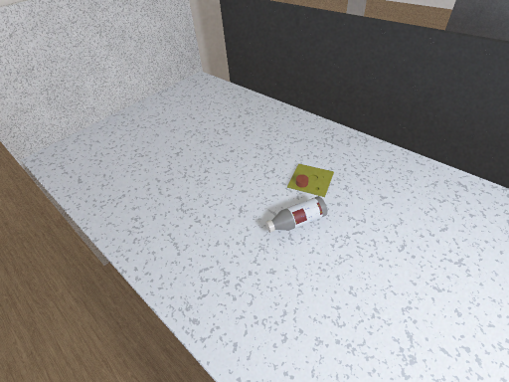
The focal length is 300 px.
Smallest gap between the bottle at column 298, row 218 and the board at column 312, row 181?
about 43 mm
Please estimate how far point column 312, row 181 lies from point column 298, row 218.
about 180 mm
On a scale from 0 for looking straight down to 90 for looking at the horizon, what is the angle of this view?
about 44°
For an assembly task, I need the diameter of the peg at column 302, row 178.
about 37 mm
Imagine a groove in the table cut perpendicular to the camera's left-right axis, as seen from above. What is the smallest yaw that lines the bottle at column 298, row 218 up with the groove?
about 71°
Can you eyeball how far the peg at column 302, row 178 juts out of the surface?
about 19 mm
